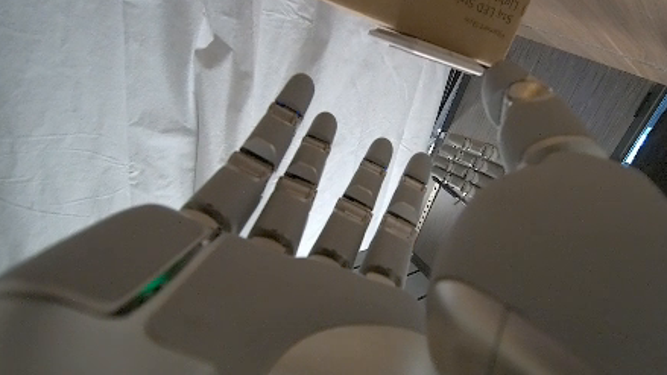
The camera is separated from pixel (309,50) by 79.6 centimeters.
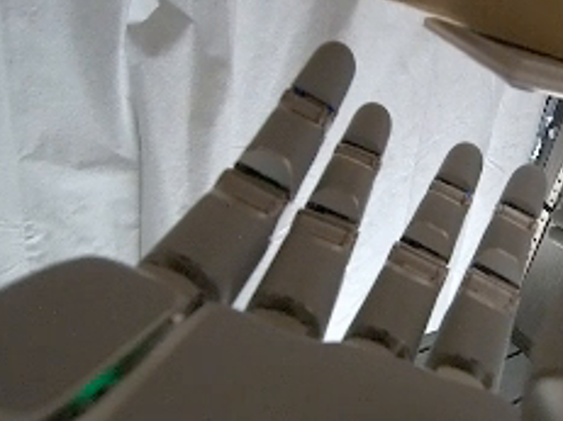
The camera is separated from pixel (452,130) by 96.3 centimeters.
